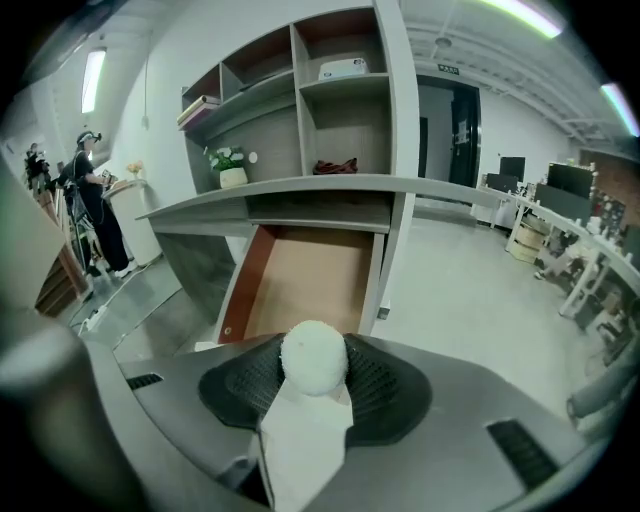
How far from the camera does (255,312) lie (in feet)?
0.70

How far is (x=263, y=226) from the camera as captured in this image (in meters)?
0.22

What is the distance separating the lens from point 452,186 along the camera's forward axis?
0.08 meters

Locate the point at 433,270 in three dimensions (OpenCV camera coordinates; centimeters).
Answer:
(90.4, 9.5, 102.2)

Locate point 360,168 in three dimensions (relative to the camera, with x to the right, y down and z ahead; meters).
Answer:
(0.131, -0.288, 0.430)

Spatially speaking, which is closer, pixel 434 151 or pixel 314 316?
pixel 314 316

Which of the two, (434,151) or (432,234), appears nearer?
(432,234)

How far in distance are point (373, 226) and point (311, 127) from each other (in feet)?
1.47

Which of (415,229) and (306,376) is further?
(415,229)

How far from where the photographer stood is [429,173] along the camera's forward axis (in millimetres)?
2942

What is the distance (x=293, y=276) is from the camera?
0.21 metres

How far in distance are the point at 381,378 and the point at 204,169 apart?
3.063 feet

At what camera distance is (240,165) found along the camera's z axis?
1.700 ft

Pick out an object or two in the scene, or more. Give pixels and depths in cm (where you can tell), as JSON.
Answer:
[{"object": "small white fuzzy ball", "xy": [314, 361], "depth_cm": 8.9}, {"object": "desk drawer", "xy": [299, 284], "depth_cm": 20.6}, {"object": "white box", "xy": [344, 69]}, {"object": "flower pot", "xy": [231, 178], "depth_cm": 52.3}]

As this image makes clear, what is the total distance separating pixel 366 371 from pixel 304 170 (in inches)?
18.22

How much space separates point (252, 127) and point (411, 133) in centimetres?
57.3

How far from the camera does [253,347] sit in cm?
8.2

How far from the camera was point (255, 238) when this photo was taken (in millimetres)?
206
